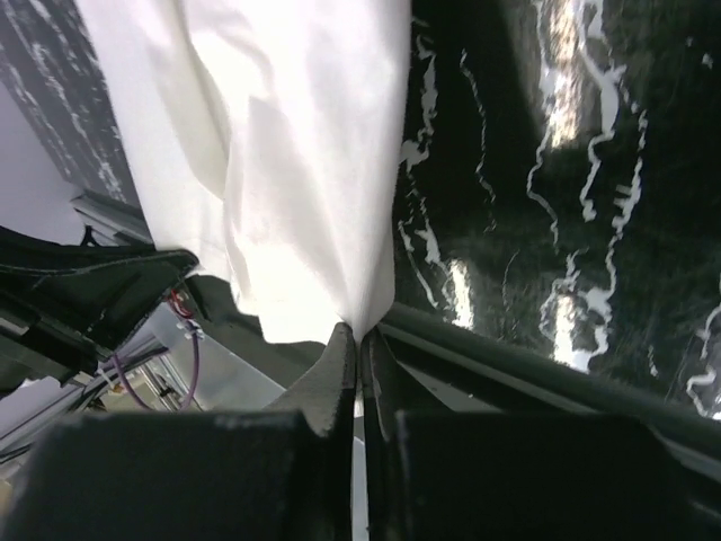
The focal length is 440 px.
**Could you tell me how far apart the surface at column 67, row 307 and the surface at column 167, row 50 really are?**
164 millimetres

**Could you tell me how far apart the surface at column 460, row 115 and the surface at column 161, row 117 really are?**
189 millimetres

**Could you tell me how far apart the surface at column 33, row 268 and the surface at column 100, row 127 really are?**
198 millimetres

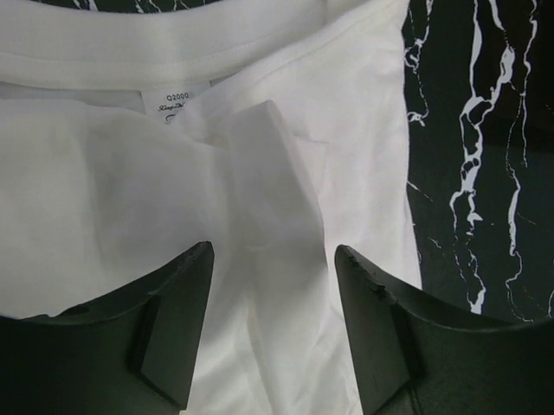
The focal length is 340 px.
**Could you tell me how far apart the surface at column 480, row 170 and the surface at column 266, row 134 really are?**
150 millimetres

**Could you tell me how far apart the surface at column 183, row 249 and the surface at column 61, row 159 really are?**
58 millimetres

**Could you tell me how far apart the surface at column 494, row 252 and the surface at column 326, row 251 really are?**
139 millimetres

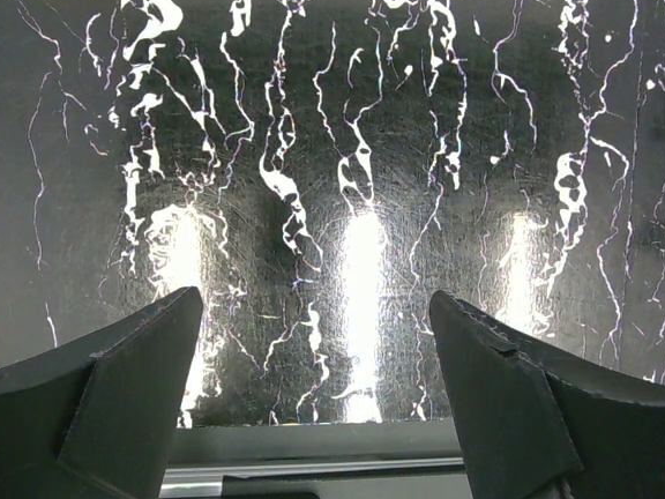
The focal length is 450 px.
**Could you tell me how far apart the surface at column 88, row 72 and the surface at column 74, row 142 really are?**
48 millimetres

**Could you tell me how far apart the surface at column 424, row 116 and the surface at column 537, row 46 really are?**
100 millimetres

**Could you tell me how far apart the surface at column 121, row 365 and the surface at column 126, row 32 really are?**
279 millimetres

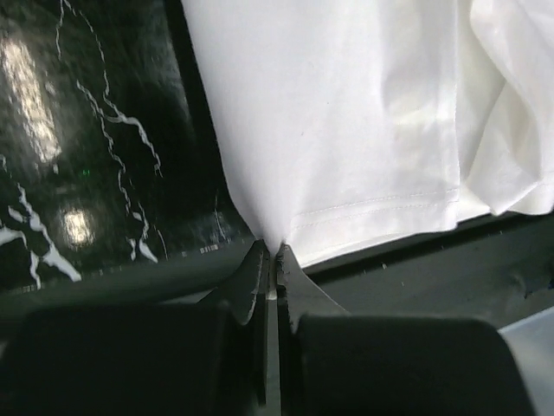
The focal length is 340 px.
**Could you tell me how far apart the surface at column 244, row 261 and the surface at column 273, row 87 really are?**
72 millimetres

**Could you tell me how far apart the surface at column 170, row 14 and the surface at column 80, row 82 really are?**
41 millimetres

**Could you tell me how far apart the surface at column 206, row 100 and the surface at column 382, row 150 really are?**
86 millimetres

